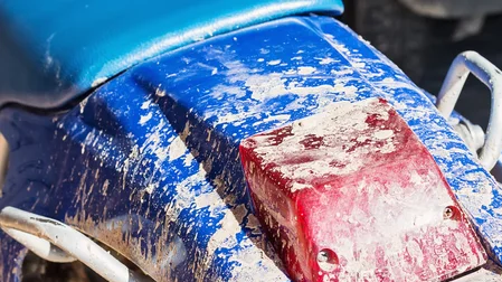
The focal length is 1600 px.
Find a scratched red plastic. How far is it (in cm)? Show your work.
Pixel: (357, 208)
Edge pixels: (258, 134), (451, 278)
Size in the image = √((451 − 258)² + (278 − 134)²) = 241 px
Real size ≈ 15.9 cm
Depth = focal length × real size ÷ size in the image = 1600 × 15.9 ÷ 241 = 105.6 cm
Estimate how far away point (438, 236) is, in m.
1.061
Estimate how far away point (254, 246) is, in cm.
109.8
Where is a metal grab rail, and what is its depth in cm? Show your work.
Pixel: (496, 96)
Edge pixels: (462, 53), (500, 156)
Size in the image = √((500 − 462)² + (156 − 53)²) = 110 px
Real size ≈ 8.5 cm
Depth = focal length × real size ÷ size in the image = 1600 × 8.5 ÷ 110 = 123.6 cm
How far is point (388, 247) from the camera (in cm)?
104.9
